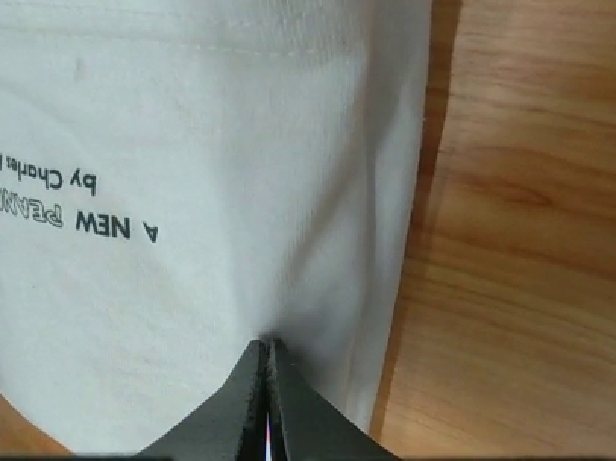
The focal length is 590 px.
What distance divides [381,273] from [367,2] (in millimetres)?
55

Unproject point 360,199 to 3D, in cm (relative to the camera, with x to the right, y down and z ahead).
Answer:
(1.0, -0.6, 11.7)

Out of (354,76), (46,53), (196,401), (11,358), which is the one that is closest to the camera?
(354,76)

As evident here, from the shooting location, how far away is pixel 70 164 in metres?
0.143

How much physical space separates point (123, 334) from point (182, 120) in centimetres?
7.5

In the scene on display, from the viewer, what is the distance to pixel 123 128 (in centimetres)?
12.9

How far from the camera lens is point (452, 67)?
109 millimetres

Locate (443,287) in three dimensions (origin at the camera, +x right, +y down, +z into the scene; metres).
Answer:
(0.029, 0.012, 0.128)

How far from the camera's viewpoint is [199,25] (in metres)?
0.105

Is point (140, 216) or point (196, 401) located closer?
point (140, 216)

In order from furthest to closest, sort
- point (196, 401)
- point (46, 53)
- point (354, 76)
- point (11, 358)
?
point (11, 358), point (196, 401), point (46, 53), point (354, 76)

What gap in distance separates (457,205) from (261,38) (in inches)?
1.95

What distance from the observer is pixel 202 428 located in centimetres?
8.6

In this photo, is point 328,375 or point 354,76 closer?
point 354,76

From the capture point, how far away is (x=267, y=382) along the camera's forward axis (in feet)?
0.370

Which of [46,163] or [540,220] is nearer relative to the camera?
[540,220]

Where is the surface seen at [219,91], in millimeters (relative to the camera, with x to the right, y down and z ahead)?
(-17, -26, 111)

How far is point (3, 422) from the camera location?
0.965 ft

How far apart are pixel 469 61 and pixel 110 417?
0.154 meters

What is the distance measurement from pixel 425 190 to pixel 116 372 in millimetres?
111

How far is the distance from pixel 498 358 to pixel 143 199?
0.088m

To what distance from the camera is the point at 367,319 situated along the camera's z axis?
0.438 feet

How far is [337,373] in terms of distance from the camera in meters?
0.139
